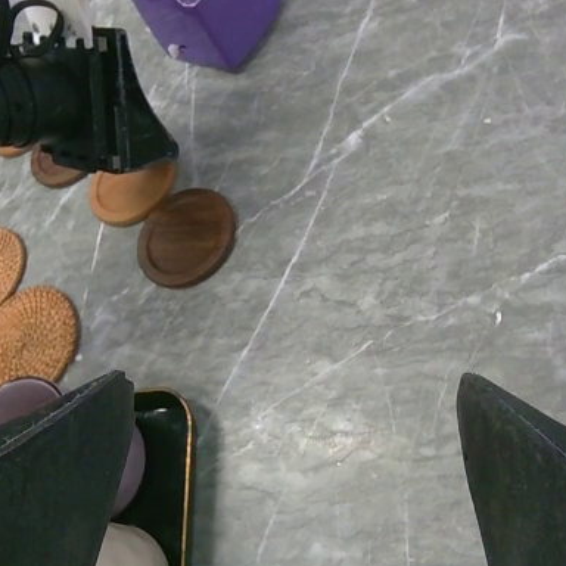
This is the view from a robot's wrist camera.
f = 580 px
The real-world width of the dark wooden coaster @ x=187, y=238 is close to 9.0 cm.
